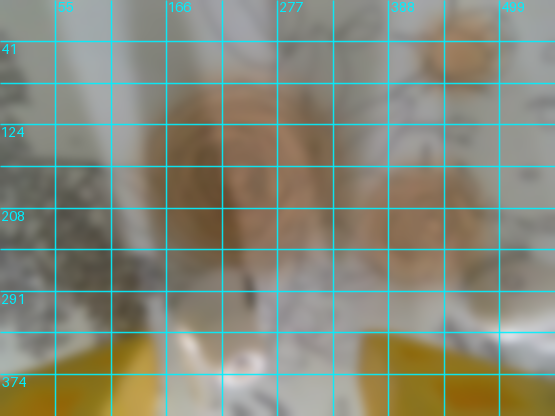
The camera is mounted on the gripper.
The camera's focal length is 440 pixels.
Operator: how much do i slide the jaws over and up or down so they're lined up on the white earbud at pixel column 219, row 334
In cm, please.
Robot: left: 0.8 centimeters and up: 1.0 centimeters
